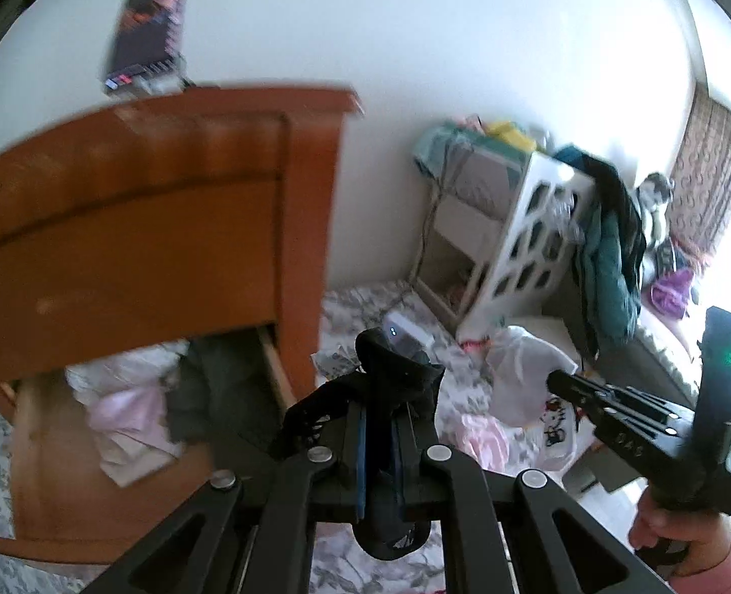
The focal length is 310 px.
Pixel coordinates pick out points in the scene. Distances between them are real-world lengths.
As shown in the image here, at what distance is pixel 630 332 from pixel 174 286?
872mm

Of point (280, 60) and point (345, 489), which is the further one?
point (280, 60)

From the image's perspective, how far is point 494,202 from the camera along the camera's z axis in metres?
0.591

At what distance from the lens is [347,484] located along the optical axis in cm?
6.9

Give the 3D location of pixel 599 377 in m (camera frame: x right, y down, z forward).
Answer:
(0.672, 0.222, 0.686)

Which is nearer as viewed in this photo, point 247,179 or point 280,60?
point 247,179

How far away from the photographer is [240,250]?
0.235 metres

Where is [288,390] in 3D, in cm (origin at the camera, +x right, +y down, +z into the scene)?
(-7.6, 9.1, 29.1)

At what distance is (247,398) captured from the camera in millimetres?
305

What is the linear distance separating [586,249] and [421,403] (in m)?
0.761

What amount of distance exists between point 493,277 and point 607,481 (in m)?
0.839

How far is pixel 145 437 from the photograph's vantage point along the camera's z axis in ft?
0.783

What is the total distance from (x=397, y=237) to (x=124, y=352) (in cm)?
68.0

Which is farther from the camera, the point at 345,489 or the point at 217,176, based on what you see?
the point at 217,176

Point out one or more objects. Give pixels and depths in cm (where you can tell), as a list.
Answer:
- open wooden drawer (92,518)
- white underwear (521,377): 20.4 cm
- stand (159,84)

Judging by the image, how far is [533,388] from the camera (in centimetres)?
20.0

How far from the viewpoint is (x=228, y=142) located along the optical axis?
0.578 feet

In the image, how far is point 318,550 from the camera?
1.080 ft
